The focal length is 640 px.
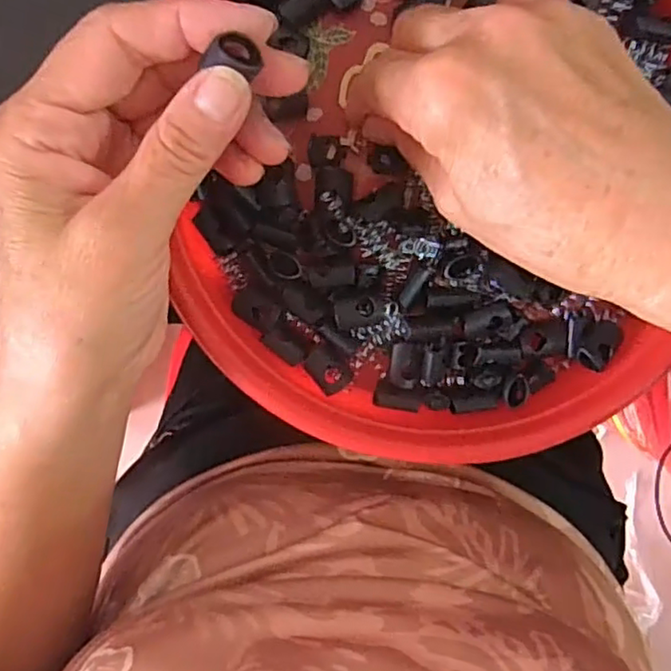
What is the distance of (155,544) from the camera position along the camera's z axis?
13.22 inches

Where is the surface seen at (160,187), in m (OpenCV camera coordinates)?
(-0.049, -0.042, 0.180)

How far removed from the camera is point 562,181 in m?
0.174

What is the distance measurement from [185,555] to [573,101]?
264 mm

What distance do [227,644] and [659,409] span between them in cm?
64.0

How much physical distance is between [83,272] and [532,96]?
0.434 feet

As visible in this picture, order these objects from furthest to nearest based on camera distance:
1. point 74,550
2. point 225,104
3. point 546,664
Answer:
point 74,550, point 546,664, point 225,104

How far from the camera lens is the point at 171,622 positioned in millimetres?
273

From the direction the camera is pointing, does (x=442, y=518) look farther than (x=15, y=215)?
Yes

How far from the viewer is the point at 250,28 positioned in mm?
175

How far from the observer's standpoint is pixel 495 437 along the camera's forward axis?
0.885 feet

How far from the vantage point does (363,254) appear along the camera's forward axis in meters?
0.263

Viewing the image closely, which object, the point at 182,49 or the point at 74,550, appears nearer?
the point at 182,49

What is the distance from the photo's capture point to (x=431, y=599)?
0.277 m

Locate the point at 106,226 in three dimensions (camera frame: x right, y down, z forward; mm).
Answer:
(-63, -31, 176)

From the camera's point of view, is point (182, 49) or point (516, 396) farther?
point (516, 396)

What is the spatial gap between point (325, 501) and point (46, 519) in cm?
12.6

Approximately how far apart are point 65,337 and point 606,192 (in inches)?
6.15

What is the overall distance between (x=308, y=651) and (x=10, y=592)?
0.411ft

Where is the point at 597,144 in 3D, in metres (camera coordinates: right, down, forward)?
(0.071, -0.052, 0.171)

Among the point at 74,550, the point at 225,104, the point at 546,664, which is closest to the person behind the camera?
the point at 225,104

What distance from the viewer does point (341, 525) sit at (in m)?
0.294

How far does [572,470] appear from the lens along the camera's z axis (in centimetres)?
41.3
